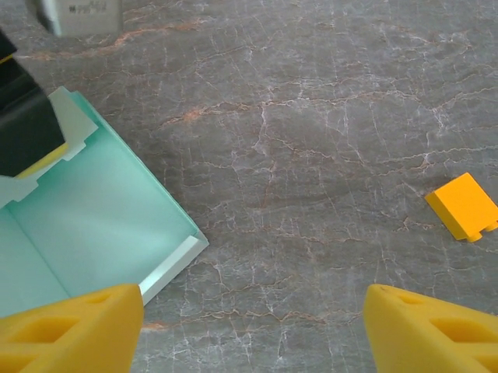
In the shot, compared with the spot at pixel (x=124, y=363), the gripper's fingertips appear higher.
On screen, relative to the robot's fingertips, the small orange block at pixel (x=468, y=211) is higher.
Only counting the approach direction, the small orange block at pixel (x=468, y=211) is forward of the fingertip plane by 11.5 centimeters.
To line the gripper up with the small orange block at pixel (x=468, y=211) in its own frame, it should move 15.3 centimeters to the right and 3.9 centimeters down.
